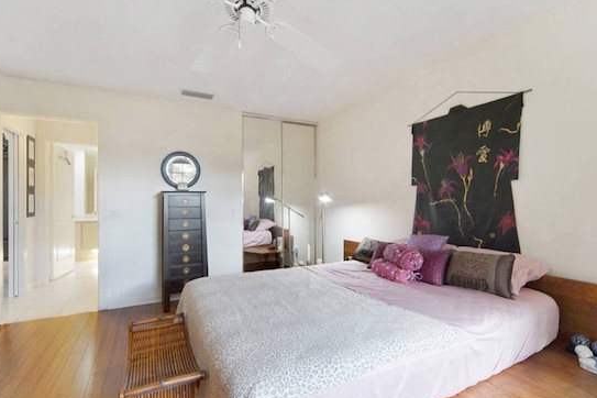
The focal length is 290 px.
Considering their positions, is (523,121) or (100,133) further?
(100,133)

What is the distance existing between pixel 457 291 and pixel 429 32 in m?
1.97

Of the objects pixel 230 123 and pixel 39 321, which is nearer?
pixel 39 321

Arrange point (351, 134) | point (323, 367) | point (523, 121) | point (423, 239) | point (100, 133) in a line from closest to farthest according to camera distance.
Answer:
point (323, 367), point (523, 121), point (423, 239), point (100, 133), point (351, 134)

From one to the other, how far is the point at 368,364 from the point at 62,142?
212 inches

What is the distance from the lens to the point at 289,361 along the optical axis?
3.82 feet

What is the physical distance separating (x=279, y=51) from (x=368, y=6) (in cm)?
85

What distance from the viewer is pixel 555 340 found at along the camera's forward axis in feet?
6.49

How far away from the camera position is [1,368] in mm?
2174

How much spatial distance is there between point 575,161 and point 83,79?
14.6 feet

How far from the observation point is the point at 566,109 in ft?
6.46

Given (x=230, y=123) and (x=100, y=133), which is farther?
(x=230, y=123)

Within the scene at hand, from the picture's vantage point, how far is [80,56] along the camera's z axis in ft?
8.48

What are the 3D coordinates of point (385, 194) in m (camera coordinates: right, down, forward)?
(1.04, -0.06, 3.44)

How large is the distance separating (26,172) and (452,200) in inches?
206

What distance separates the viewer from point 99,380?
2040 millimetres

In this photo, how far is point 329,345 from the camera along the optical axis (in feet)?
4.21

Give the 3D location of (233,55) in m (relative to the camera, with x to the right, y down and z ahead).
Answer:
(-0.58, -1.28, 2.57)

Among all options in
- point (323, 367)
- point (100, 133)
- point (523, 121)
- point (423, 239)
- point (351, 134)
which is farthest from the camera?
point (351, 134)

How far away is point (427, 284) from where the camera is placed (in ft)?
7.45

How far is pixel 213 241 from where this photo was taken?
3988 millimetres

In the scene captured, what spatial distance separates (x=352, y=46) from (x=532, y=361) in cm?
257

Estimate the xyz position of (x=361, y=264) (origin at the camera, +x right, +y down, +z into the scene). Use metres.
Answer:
(0.64, 0.67, 2.95)
